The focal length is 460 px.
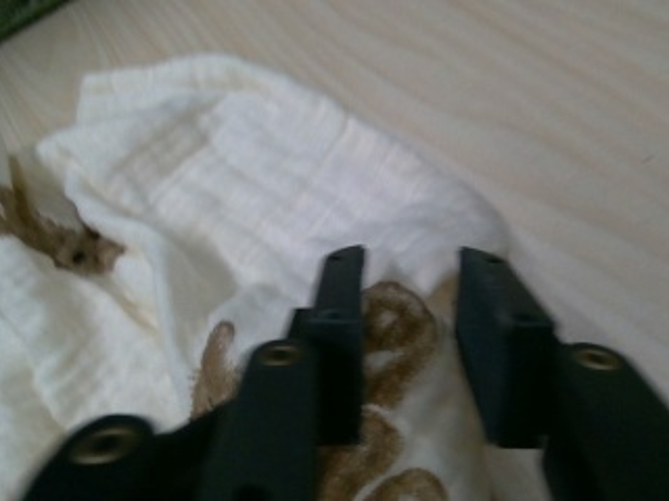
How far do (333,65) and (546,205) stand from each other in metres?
0.11

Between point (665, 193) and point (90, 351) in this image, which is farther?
point (90, 351)

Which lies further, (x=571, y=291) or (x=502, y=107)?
(x=502, y=107)

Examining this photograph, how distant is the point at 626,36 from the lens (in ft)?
0.55

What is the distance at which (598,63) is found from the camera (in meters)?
0.17

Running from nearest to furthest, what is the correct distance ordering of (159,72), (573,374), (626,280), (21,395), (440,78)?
(573,374)
(626,280)
(21,395)
(440,78)
(159,72)

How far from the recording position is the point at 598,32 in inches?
6.72

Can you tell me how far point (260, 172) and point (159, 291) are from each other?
6.0 centimetres

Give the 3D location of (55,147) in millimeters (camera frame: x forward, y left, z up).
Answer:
(196, 115, 43)

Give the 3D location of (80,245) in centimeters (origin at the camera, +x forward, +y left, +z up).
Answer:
(17.9, 9.6, 0.2)

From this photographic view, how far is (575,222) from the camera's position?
0.461 ft

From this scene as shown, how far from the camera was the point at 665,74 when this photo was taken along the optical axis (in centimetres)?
15.5

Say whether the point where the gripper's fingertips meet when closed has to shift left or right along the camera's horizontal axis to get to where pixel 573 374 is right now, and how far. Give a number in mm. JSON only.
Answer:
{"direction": "right", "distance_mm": 17}

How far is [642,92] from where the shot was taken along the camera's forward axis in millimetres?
154

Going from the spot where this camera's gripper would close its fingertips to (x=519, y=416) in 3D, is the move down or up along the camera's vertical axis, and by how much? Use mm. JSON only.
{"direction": "down", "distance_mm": 20}

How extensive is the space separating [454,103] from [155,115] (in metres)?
0.12

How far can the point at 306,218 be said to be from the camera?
16.5cm

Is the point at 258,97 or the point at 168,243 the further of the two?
the point at 258,97

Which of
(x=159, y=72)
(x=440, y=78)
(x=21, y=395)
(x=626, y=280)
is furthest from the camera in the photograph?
(x=159, y=72)

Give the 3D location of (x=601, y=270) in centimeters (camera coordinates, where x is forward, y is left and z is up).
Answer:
(13.2, -8.1, -0.6)

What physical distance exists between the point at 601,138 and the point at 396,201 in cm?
7.4

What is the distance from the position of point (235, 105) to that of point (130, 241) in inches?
2.82

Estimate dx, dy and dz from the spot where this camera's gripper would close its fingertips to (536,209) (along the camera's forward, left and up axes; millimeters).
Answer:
(34, -50, 20)

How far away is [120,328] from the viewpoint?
6.29 inches

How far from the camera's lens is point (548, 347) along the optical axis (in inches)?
2.69

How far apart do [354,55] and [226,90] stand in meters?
0.06

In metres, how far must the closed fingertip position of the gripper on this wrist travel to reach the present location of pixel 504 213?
0.06
